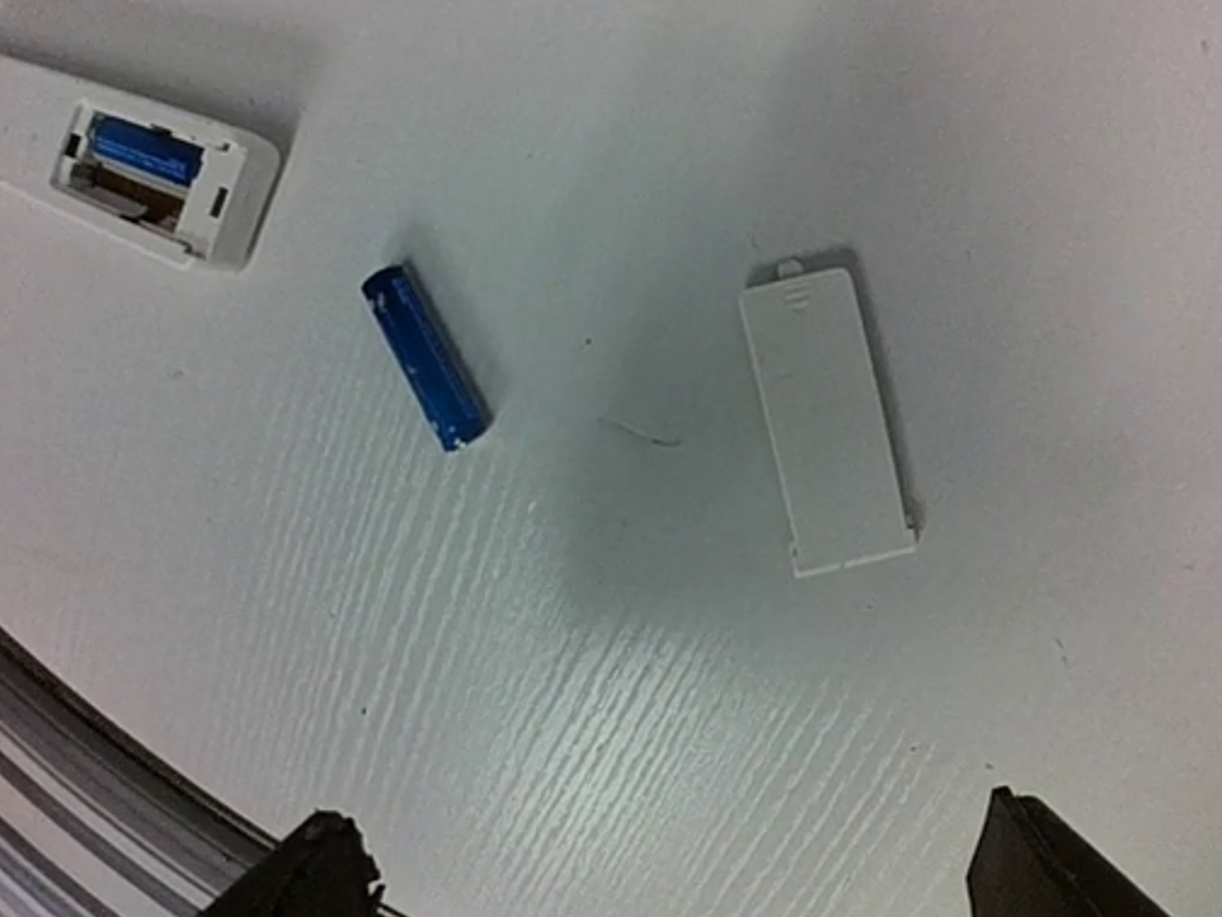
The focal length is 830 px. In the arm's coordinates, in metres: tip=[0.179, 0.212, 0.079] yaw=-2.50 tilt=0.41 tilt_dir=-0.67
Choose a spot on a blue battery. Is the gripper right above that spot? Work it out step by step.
Blue battery: at (427, 357)
Spot straight below the gripper: (715, 650)
Error right in the picture: about -0.060 m
Error up in the picture: about 0.066 m
Picture right, in the arm's axes = (cos(yaw), sin(yaw)) = (cos(-2.50), sin(-2.50)) = (-0.801, -0.598)
Picture up, in the arm's axes = (-sin(yaw), cos(yaw)) = (0.598, -0.801)
Move = error right * picture right + error up * picture up = -0.060 * (-0.801, -0.598) + 0.066 * (0.598, -0.801) = (0.088, -0.017) m
New position = tip + move = (0.179, 0.212) + (0.088, -0.017) = (0.267, 0.195) m
Length of the move = sqrt(0.088^2 + (-0.017)^2) = 0.090 m
Lined up (within 0.02 m)? 0.090 >= 0.02, so no
